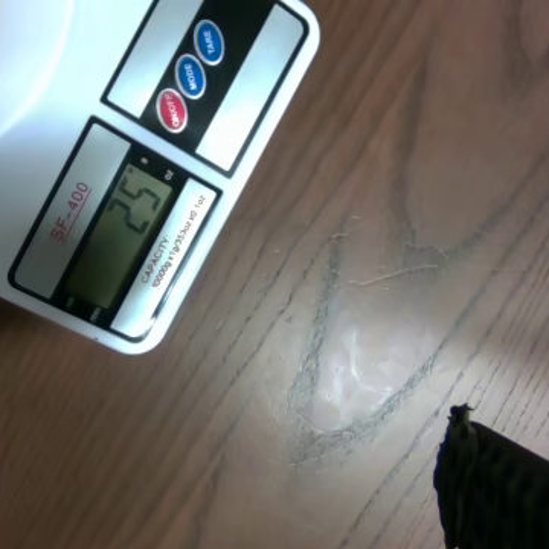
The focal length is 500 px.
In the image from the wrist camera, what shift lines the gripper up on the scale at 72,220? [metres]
left 0.049 m and up 0.011 m

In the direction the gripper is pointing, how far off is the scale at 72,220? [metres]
around 0.100 m

